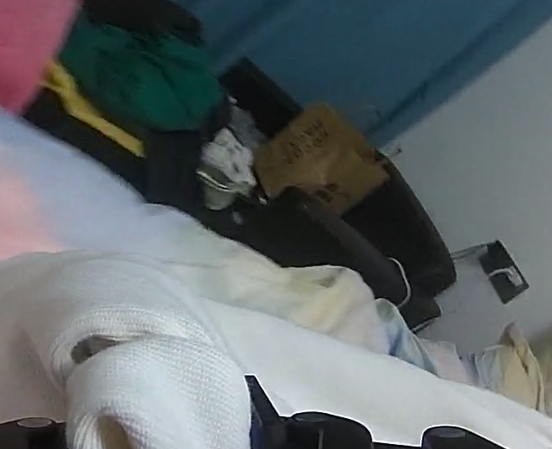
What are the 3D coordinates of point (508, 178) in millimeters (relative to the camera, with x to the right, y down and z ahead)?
(745, -146, 1896)

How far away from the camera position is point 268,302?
81.3 centimetres

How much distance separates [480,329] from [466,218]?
38.0 cm

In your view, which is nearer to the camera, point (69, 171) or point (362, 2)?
point (69, 171)

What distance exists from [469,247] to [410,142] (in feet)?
1.682

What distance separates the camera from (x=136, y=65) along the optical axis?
127.2cm

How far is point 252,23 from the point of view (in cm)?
183.1

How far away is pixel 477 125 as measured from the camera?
6.758 ft

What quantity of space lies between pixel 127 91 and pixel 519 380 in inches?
43.60

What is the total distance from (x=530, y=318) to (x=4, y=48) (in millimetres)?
1466

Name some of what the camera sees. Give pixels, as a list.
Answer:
- white garment (168, 414)

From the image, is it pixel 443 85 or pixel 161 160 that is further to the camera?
pixel 443 85

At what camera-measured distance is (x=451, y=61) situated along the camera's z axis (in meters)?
2.120

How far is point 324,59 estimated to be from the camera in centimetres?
199.3

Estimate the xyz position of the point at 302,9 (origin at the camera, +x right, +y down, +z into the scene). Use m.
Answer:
(0.094, -0.651, 1.833)

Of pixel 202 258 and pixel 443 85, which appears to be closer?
pixel 202 258

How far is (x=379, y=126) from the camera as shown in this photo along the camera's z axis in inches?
88.35

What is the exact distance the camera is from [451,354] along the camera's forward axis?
1308mm
